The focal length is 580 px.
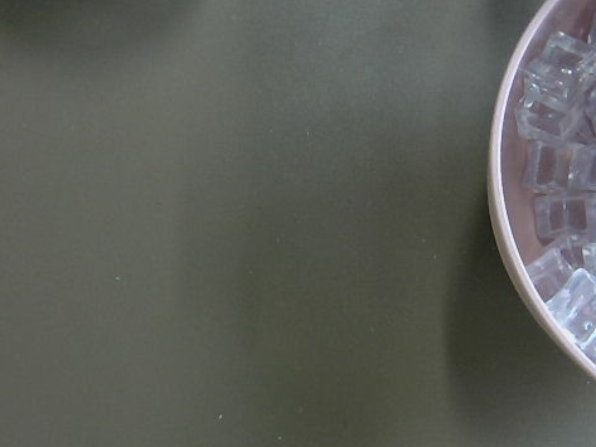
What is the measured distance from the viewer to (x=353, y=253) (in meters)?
0.303

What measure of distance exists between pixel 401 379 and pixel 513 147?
127 millimetres

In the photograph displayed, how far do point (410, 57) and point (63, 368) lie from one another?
0.247m

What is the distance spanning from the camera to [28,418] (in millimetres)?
304

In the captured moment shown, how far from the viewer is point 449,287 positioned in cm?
29.6

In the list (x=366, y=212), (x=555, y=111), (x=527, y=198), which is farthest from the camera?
(x=366, y=212)

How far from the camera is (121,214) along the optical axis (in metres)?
0.318

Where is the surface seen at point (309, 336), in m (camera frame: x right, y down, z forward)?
(0.006, 0.058, 0.298)

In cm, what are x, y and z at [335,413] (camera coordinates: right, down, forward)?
(1.9, 9.6, 29.1)

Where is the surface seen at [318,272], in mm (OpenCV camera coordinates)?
(11, 26, 303)

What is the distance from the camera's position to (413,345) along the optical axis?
0.292 m

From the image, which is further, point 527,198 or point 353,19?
point 353,19

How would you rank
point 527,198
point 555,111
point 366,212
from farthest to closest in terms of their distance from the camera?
1. point 366,212
2. point 527,198
3. point 555,111

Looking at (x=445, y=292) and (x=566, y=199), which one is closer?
(x=566, y=199)

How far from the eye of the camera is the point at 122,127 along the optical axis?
32.6 cm

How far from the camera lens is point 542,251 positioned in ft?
0.908

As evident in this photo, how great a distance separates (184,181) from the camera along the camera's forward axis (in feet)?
1.043

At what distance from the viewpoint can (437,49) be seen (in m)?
0.318

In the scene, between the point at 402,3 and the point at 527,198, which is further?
the point at 402,3

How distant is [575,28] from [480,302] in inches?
5.34

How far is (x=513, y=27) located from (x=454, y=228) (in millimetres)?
118

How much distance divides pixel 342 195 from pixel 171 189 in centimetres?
9.1

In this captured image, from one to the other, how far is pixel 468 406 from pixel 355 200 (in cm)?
11.9
